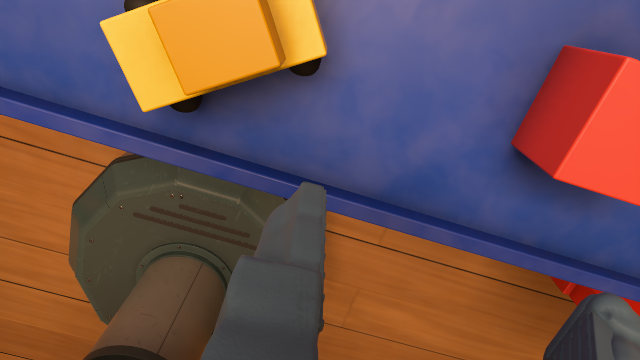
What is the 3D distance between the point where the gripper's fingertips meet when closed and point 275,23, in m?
0.147

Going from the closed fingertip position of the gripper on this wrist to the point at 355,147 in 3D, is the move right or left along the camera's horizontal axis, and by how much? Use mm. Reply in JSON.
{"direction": "right", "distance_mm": 31}

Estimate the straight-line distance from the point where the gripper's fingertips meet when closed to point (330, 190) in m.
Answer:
0.181

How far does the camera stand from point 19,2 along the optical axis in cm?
28.8

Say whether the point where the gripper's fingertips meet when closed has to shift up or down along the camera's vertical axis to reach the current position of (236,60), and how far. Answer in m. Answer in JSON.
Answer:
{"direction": "up", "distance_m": 0.084}

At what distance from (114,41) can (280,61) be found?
0.111m

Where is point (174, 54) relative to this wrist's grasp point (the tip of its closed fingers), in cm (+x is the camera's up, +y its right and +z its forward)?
(8.7, -8.0, 7.2)

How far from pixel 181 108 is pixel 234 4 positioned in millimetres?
107

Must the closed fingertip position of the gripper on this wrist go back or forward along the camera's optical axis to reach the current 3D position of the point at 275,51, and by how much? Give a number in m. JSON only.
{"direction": "forward", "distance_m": 0.071}

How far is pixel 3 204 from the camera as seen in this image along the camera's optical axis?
962mm

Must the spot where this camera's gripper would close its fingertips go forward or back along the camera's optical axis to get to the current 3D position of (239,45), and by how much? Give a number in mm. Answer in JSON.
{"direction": "forward", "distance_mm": 69}

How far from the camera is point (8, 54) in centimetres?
30.4

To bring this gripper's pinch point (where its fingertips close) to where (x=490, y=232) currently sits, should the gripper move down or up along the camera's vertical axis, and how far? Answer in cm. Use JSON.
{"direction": "down", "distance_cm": 3.0}

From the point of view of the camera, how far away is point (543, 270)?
345mm

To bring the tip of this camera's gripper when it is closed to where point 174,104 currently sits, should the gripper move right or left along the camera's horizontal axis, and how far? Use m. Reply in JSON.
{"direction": "left", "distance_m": 0.104}

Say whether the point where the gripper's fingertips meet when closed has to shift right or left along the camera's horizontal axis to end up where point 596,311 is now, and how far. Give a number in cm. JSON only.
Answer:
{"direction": "right", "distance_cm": 8.9}

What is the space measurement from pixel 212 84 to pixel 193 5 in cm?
4.2

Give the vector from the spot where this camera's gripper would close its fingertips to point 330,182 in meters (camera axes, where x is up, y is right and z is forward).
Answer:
(0.015, 0.010, 0.189)

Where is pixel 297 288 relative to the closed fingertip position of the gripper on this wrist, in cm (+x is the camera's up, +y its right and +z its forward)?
(-0.7, -0.3, -6.4)

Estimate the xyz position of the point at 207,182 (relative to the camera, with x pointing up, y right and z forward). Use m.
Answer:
(-0.005, -0.203, 0.717)
